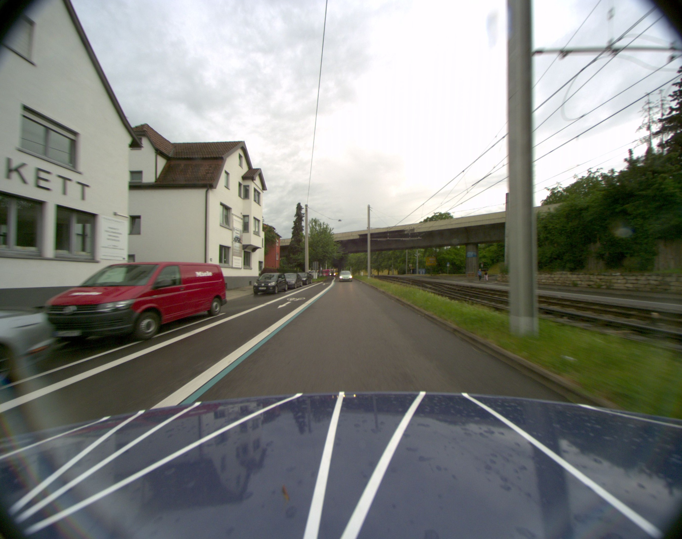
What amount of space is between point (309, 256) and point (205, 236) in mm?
17751

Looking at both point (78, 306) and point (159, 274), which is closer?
point (78, 306)

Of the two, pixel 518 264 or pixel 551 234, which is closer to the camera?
pixel 518 264

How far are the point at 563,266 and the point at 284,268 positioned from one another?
115 feet

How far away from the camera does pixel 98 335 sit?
486 cm

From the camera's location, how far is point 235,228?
786 inches

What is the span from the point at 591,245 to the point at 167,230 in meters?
35.0

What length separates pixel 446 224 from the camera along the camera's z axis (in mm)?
41775

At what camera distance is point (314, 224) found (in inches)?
1520

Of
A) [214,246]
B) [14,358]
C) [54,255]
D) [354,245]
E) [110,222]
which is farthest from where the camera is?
[354,245]

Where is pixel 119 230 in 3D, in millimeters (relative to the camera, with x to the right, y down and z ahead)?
(-9435, -1758, 10125)

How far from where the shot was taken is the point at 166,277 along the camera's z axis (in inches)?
266

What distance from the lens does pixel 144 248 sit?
16.6 meters

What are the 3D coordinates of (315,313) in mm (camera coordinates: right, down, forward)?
(-1059, 1626, 9521)

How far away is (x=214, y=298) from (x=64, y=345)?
4.00 metres

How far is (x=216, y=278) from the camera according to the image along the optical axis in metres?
8.95

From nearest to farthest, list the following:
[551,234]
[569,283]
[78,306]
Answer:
[78,306], [569,283], [551,234]

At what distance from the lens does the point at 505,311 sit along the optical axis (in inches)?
318

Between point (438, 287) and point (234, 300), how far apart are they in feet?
50.5

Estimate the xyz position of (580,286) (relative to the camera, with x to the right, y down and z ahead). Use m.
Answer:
(20.49, 1.20, 20.65)

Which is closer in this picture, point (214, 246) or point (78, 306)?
point (78, 306)

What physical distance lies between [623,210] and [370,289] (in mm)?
19960

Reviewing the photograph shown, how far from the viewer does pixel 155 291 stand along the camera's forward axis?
19.4 ft
